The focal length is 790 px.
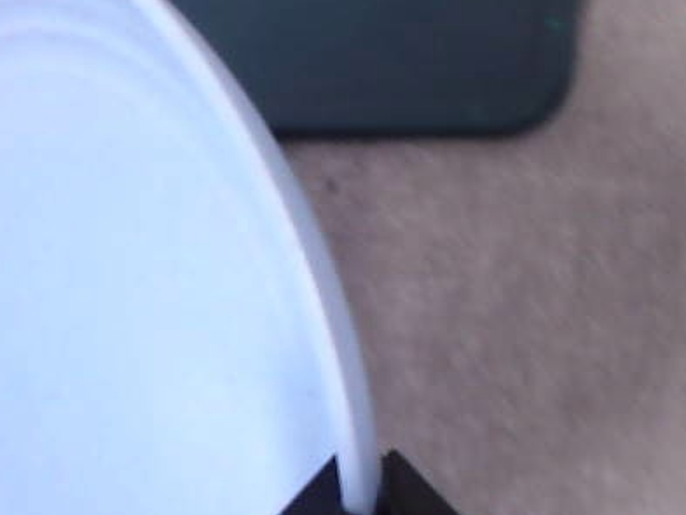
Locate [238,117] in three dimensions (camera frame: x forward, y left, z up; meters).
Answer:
(0.099, 0.013, 0.017)

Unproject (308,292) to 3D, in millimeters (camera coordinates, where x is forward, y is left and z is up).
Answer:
(97, 4, -4)

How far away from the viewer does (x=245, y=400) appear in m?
0.14

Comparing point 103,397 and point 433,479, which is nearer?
point 103,397

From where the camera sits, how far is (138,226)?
5.99 inches

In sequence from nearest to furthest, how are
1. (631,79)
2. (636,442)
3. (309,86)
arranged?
(636,442) < (631,79) < (309,86)

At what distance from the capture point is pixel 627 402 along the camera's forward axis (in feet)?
0.78

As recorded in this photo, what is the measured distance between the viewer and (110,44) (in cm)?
14.3

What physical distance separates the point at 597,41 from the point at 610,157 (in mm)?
45

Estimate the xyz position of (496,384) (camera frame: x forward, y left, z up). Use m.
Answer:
(0.255, -0.050, -0.042)

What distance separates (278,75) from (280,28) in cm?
2.1

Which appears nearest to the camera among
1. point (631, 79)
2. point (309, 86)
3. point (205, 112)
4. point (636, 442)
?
point (205, 112)

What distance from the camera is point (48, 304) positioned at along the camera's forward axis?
0.18 m

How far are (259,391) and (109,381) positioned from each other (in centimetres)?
4.6

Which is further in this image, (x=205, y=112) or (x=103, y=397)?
(x=103, y=397)

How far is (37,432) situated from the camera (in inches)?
7.40

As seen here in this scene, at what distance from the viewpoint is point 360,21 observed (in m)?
0.31

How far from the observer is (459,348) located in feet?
0.86

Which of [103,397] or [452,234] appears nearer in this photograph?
[103,397]

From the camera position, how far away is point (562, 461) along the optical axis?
0.24 metres

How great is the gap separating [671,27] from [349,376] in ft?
0.74

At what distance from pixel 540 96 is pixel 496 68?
0.072 ft

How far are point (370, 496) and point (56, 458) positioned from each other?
0.11m
